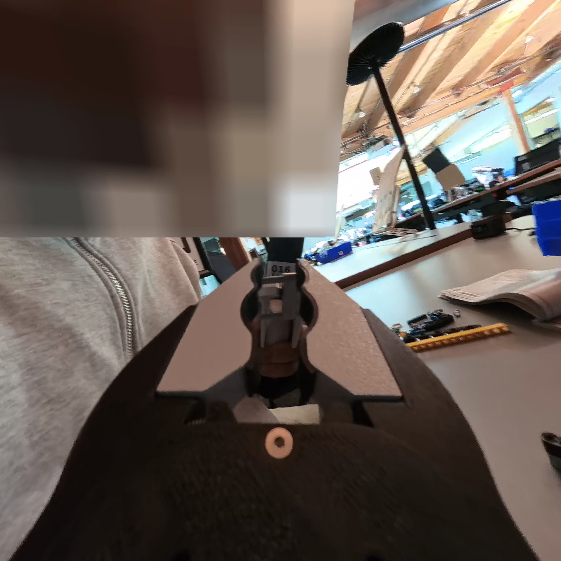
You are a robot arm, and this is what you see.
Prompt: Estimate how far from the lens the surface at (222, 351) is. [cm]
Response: 7.5 cm.

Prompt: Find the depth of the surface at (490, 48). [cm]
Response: 452.8 cm.

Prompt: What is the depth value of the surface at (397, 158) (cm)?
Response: 131.6 cm.

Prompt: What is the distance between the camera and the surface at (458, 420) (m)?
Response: 0.058 m.

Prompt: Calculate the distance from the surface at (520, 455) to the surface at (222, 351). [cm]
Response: 18.9 cm.

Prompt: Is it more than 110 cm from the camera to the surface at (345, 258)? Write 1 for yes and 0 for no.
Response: 1

